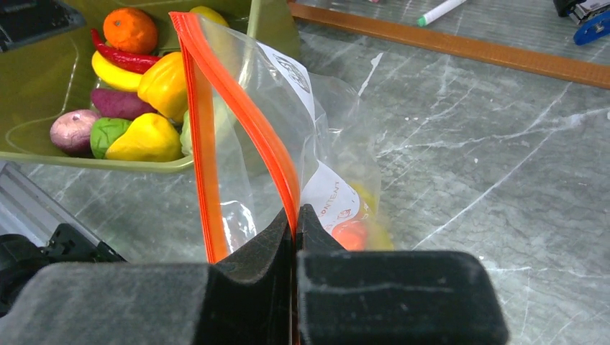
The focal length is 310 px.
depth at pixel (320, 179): 17.2 centimetres
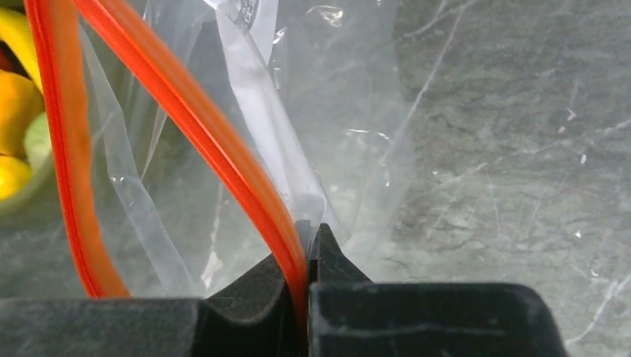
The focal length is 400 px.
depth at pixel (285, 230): 9.5 centimetres
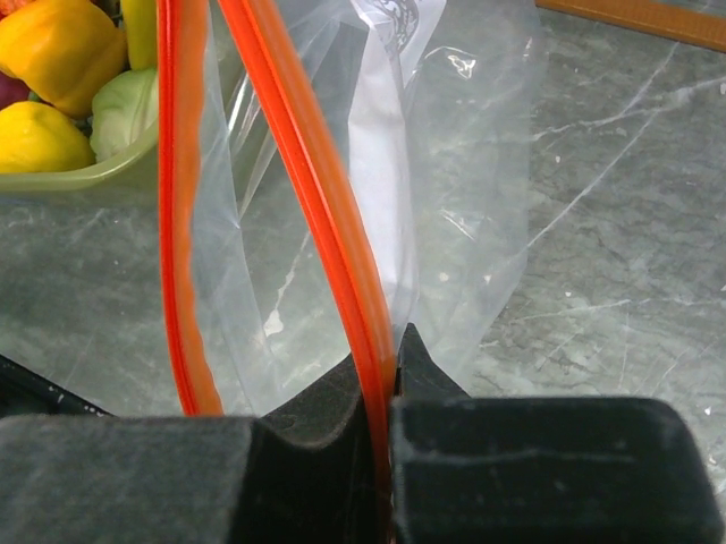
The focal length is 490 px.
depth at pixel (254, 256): 42.6 centimetres
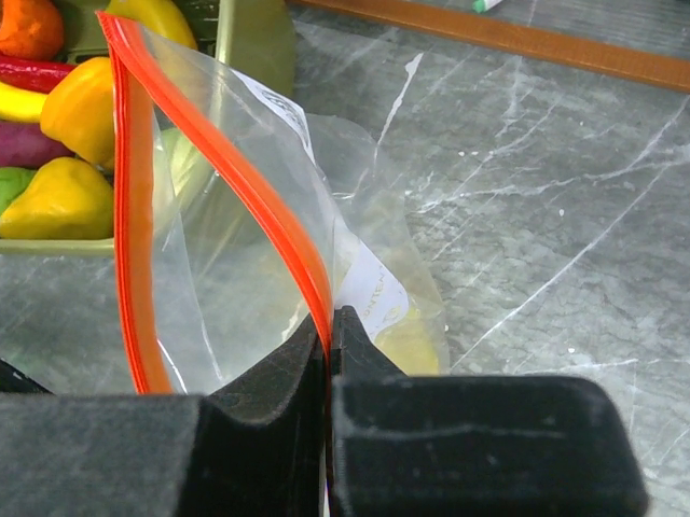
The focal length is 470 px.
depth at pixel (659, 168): 35.8 centimetres
